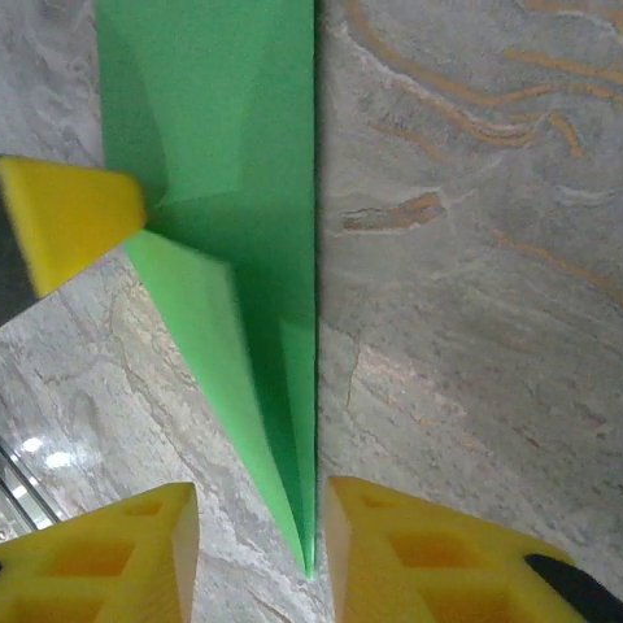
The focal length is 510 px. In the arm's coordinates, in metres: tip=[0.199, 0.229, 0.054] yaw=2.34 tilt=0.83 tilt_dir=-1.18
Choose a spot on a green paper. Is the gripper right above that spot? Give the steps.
Green paper: at (209, 81)
Spot straight below the gripper: (383, 436)
Offset right in the picture ≈ -0.052 m
Offset up in the picture ≈ 0.091 m
Picture right, in the arm's axes = (cos(yaw), sin(yaw)) = (cos(2.34), sin(2.34)) = (-0.696, 0.718)
Picture up, in the arm's axes = (-sin(yaw), cos(yaw)) = (-0.718, -0.696)
Move = offset right * picture right + offset up * picture up = -0.052 * (-0.696, 0.718) + 0.091 * (-0.718, -0.696) = (-0.029, -0.101) m
Target = tip + move = (0.199, 0.229) + (-0.029, -0.101) = (0.170, 0.128) m
Distance to move = sqrt((-0.029)^2 + (-0.101)^2) = 0.105 m
Lined up (within 0.02 m)? 0.105 >= 0.02, so no
